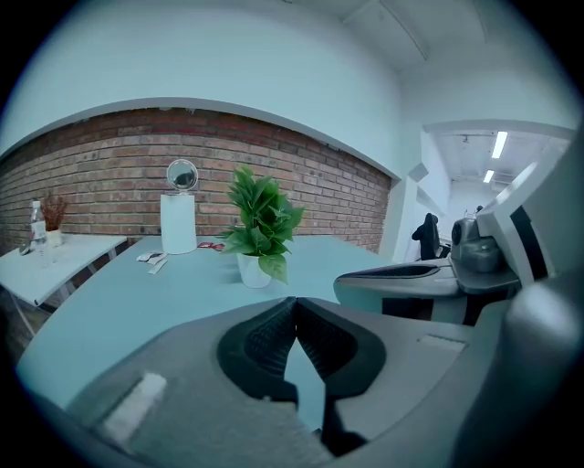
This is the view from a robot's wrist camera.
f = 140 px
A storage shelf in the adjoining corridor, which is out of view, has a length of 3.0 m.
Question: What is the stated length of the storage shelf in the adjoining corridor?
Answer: 3.0 m

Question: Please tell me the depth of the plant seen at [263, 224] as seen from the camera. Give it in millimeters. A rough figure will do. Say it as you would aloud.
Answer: two hundred seventy-six millimetres

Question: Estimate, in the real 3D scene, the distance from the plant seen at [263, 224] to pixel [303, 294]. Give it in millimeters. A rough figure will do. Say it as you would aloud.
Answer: two hundred millimetres

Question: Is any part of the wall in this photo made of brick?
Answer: Yes, part of it is.

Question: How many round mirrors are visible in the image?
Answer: One

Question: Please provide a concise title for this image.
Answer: Gripper Facing a Tabletop with Greenery

